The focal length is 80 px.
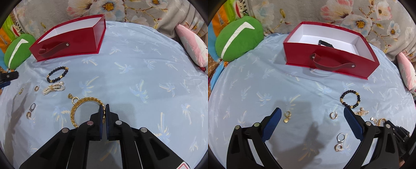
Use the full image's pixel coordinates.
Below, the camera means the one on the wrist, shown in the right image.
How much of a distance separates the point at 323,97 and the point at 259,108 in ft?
0.570

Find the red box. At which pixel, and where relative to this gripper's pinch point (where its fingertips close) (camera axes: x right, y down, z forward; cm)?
[325,61], offset (4.1, -10.6, 10.9)

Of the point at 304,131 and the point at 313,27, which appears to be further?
the point at 313,27

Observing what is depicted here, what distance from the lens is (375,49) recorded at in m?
0.400

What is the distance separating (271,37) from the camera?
39.6 centimetres

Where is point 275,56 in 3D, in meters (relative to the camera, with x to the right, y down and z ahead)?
(-0.153, -0.118, 0.300)

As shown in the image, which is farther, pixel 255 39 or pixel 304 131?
pixel 255 39

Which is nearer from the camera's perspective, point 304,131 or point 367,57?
point 304,131

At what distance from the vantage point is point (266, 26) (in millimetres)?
370

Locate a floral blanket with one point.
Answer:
(338, 13)

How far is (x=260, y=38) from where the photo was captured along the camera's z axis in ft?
1.244

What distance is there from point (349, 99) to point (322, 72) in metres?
0.122

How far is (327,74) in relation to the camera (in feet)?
0.845

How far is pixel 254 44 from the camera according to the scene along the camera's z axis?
35.9 centimetres

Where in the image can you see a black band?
(325,44)

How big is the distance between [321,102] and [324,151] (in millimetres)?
121

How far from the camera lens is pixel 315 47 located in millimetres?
203

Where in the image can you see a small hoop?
(333,115)

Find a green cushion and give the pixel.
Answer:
[238, 39]

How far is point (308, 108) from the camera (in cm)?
18.5

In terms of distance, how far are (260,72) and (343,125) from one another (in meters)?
0.303

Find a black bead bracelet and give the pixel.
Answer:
[350,99]

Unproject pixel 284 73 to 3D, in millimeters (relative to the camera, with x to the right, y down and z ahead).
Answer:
(-88, -36, 241)
